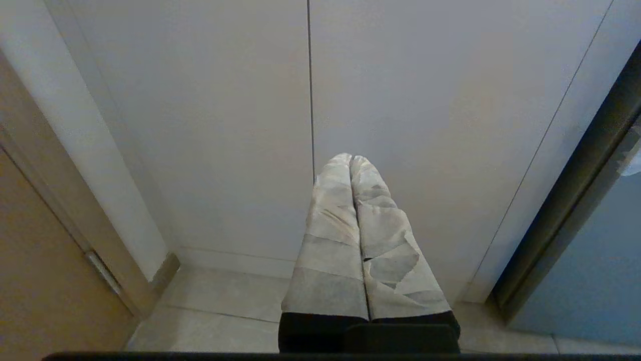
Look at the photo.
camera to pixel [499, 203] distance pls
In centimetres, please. approx. 85.5 centimeters
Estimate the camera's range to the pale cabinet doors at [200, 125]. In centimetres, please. approx. 80.8 centimeters
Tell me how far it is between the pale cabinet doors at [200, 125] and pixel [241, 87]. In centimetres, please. approx. 16.2 centimeters
